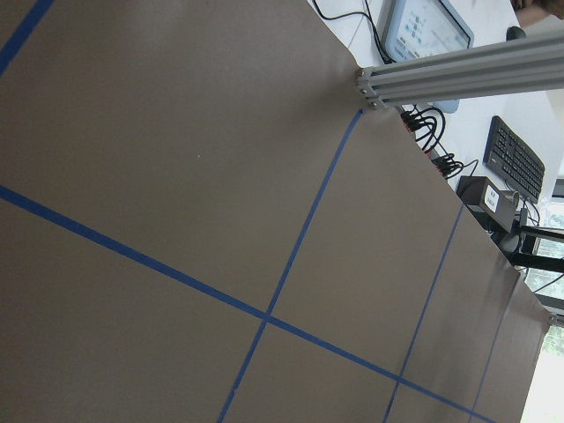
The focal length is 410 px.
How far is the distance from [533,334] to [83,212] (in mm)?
1375

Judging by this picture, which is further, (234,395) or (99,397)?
(234,395)

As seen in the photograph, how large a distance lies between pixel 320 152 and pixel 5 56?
390 millimetres

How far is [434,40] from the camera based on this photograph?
2.959 feet

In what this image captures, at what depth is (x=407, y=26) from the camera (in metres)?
0.84

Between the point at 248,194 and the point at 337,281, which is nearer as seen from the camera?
the point at 248,194

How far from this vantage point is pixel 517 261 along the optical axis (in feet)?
4.12

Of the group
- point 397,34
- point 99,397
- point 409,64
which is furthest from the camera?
point 397,34

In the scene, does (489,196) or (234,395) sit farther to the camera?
(489,196)

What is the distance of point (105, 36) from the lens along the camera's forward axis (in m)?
0.40

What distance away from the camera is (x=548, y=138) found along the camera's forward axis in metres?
1.46

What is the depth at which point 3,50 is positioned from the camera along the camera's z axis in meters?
0.35

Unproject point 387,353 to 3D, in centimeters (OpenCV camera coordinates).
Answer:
(19.9, 26.6, 77.2)

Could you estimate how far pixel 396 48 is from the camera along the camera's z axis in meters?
0.82

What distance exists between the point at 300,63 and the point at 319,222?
0.23 metres

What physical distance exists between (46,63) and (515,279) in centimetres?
119.9

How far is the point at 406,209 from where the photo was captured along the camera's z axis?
0.76m

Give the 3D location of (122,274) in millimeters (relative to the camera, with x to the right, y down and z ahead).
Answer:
(-170, 65, 436)

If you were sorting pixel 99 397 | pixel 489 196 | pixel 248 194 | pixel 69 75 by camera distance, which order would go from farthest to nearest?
1. pixel 489 196
2. pixel 248 194
3. pixel 99 397
4. pixel 69 75

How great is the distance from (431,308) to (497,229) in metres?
0.46

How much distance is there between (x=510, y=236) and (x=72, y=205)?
1232mm

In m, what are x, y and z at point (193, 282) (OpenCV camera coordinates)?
(-0.107, 0.083, 0.492)

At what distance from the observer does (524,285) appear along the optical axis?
118.5 cm
